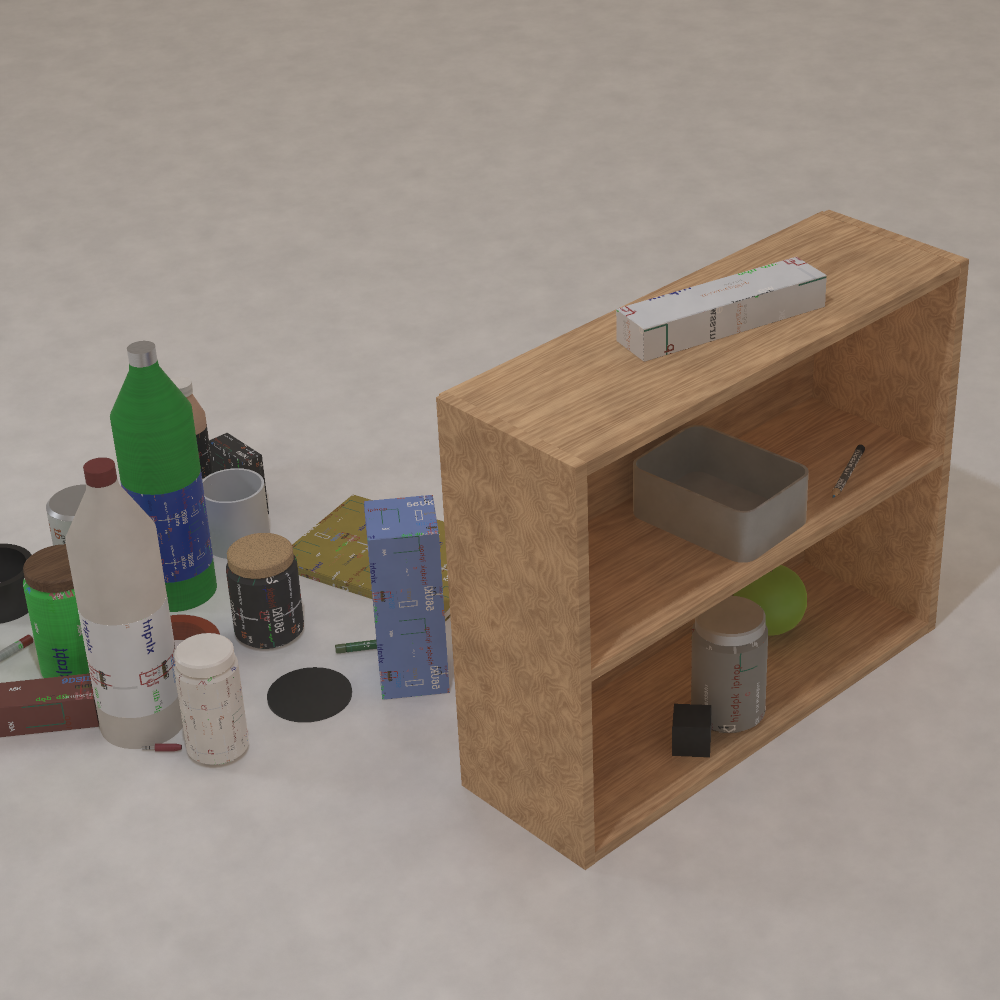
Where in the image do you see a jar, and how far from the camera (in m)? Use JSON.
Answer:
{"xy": [730, 663], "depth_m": 1.953}

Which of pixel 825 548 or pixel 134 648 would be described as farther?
pixel 825 548

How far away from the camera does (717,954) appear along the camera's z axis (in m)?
1.769

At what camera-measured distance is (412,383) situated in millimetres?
2673

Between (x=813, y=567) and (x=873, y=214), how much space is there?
98.9cm

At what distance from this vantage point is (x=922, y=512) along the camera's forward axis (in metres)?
2.091

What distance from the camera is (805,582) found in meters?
2.223

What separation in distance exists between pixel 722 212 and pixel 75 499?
1257 mm

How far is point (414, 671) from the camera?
2.081 m

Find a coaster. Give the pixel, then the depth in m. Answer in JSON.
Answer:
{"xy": [309, 694], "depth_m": 2.103}

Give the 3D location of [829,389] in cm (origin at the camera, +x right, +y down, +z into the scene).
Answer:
(34.8, -11.7, 212.1)

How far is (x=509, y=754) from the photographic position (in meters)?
1.885

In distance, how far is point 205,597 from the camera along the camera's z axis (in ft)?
7.407

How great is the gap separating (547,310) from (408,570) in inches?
35.61

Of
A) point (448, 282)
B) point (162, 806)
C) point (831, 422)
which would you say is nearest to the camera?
point (162, 806)

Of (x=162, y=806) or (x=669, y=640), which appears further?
(x=669, y=640)

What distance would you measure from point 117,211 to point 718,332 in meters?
1.629

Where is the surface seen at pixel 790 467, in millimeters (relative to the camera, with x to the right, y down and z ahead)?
(279, -31, 1932)

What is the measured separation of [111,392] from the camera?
268.6cm
